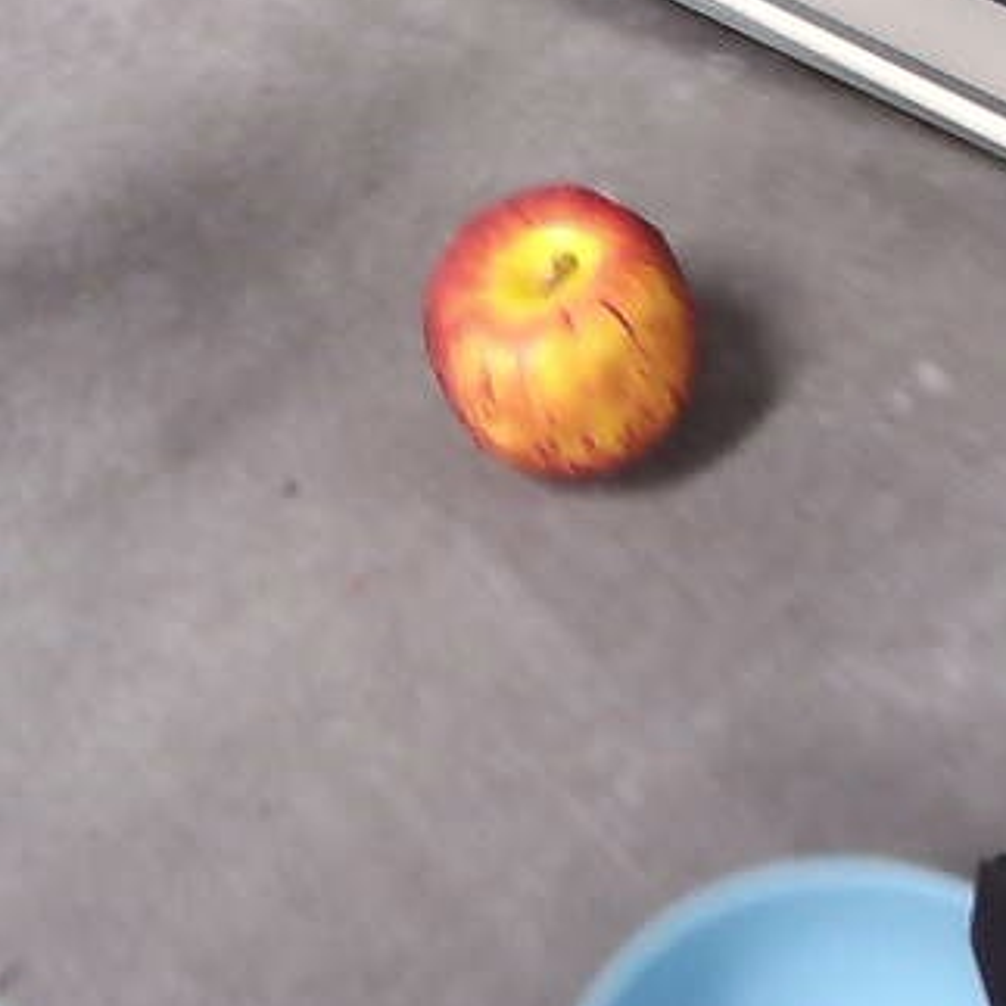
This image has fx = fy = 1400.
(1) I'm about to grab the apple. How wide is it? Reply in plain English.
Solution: The apple: about 68 mm.
